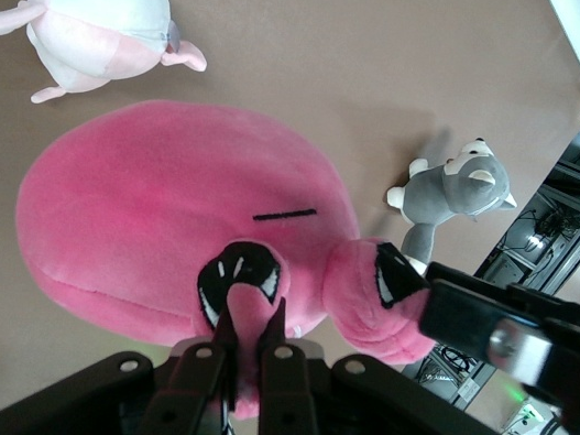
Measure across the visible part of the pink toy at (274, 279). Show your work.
True span ≈ 18.4 cm
Edge pixels: (55, 142), (406, 362)
Span in the image = √((406 − 55)² + (362 − 142)²) = 414 px
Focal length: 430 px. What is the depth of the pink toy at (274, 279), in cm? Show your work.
Depth = focal length × true span / span in the image = 430 × 18.4 / 414 = 19.1 cm
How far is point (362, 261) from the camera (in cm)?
18.1
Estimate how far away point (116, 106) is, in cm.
49.3
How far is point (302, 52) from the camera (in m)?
0.587
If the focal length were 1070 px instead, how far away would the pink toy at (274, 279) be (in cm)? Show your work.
Depth = focal length × true span / span in the image = 1070 × 18.4 / 414 = 47.6 cm
